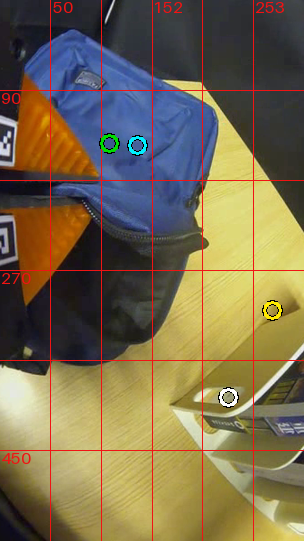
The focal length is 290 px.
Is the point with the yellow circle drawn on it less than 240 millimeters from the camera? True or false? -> false
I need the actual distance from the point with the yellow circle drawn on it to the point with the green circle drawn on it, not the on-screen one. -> 387 millimeters
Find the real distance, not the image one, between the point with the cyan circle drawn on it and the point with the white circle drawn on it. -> 312 millimeters
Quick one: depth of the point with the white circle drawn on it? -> 251 millimeters
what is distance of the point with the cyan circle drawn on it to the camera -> 343 millimeters
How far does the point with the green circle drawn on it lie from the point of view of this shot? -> 322 millimeters
